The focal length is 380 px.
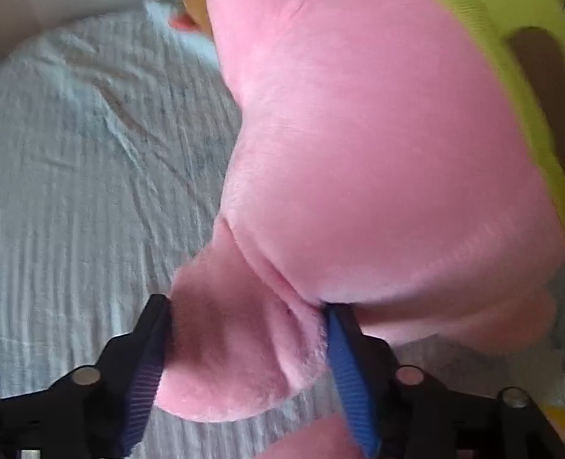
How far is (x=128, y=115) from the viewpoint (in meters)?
0.24

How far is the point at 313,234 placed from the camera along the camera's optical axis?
9.7 cm

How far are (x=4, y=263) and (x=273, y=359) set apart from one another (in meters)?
0.19

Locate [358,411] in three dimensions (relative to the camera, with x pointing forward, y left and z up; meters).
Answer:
(0.077, -0.018, -0.041)

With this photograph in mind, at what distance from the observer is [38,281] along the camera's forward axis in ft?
0.61

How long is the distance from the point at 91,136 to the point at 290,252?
19.9 centimetres

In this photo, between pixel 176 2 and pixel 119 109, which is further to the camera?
pixel 176 2

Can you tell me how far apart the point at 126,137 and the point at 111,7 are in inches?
7.62

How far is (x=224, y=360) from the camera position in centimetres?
10.0

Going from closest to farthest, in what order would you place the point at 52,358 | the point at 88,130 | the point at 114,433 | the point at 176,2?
the point at 114,433, the point at 52,358, the point at 88,130, the point at 176,2

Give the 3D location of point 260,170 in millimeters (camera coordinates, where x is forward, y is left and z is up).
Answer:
(104, 6, 17)

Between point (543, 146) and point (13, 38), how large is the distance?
0.45m

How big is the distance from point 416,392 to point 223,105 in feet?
0.75

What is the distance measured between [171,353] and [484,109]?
0.10 meters

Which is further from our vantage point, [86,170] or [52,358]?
[86,170]

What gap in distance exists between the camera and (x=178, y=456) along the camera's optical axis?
6.40 inches

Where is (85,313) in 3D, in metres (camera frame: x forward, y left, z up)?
(0.185, 0.109, -0.048)

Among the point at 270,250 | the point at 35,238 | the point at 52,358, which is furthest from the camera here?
the point at 35,238

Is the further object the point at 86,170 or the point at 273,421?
the point at 86,170

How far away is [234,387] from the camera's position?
100 mm

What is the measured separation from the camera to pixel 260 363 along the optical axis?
10.1 cm

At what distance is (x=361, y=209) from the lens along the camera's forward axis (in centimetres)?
9.0

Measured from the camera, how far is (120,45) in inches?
10.56
